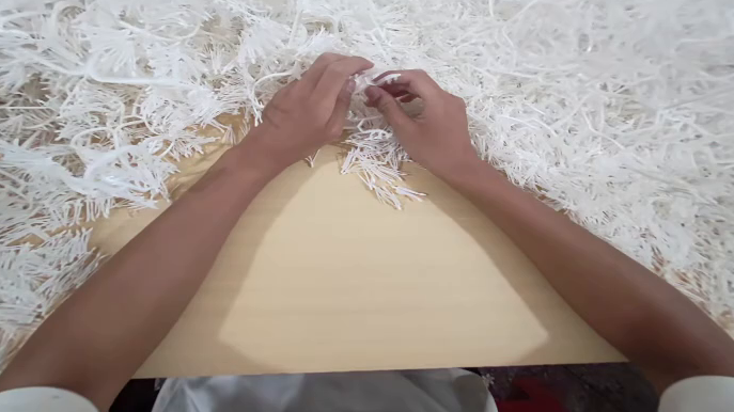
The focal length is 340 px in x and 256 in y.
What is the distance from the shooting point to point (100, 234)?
287mm

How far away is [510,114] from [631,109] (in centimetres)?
13.5

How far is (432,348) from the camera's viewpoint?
0.329m

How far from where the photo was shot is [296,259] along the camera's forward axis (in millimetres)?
314

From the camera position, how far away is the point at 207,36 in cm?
24.4

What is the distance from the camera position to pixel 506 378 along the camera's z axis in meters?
1.177

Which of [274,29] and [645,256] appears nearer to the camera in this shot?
[274,29]

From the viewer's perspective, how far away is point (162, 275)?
25.1 cm

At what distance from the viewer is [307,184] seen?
31.9 cm

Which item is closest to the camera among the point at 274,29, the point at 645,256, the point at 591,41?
the point at 274,29

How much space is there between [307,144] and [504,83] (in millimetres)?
240

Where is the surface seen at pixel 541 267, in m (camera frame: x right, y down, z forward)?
(0.143, 0.063, 0.320)

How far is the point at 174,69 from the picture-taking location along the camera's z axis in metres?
0.217

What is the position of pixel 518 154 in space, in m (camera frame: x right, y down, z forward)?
(0.141, -0.066, 0.327)

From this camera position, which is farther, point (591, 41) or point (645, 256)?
point (645, 256)

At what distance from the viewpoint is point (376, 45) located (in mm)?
289

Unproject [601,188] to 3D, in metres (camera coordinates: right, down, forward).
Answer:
(0.220, -0.025, 0.346)

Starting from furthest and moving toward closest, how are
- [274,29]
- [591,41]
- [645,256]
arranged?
[645,256]
[591,41]
[274,29]

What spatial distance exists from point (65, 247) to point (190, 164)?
13.1cm

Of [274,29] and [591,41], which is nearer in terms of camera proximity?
[274,29]

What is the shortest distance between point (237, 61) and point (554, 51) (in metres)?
0.294

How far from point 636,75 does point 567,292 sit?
251 millimetres

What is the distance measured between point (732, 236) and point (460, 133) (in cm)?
31.7
